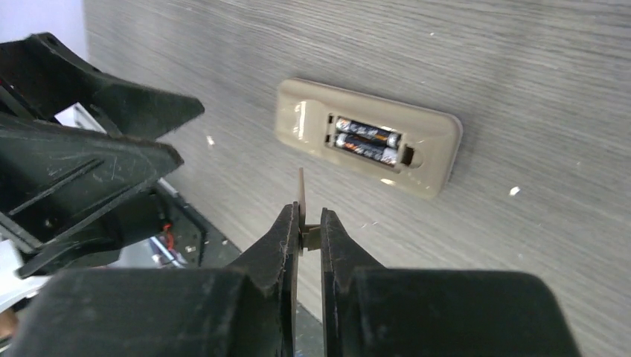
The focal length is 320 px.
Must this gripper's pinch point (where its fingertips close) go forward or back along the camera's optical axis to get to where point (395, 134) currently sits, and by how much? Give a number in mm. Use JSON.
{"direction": "forward", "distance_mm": 33}

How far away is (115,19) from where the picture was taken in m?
0.404

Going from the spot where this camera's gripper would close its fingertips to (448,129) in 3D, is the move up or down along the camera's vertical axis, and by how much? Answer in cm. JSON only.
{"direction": "up", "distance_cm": 4.3}

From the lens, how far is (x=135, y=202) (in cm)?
39.9

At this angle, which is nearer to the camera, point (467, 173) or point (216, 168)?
point (467, 173)

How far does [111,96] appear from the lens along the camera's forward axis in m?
0.240

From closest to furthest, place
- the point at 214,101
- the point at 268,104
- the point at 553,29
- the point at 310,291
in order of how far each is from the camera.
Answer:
the point at 553,29 < the point at 268,104 < the point at 310,291 < the point at 214,101

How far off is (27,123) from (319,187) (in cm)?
17.7

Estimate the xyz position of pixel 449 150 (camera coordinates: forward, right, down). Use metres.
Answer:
(0.169, 0.070, -0.015)

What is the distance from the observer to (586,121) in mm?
144

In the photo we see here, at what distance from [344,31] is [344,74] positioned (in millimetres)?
27

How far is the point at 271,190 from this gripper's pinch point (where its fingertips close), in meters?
0.150

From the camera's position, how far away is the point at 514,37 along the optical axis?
0.153m

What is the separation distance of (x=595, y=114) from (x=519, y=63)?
0.040m

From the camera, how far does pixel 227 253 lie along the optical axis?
0.369 m

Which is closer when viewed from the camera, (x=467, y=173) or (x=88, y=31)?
(x=467, y=173)

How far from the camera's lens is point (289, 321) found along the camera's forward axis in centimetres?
9.2

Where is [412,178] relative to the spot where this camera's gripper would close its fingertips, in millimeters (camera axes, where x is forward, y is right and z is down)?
(32, 57, -18)

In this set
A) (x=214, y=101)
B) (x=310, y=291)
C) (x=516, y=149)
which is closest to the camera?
(x=516, y=149)

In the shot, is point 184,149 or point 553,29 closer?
point 553,29

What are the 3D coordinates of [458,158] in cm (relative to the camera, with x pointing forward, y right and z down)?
(18.3, 8.1, -1.2)

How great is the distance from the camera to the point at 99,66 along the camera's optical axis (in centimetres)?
47.3

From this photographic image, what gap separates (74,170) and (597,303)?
0.271m

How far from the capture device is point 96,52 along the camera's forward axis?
0.467 meters

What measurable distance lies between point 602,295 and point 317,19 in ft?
0.744

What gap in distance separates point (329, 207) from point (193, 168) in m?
0.195

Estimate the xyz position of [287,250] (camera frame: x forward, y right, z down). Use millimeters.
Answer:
(94, -9, 21)
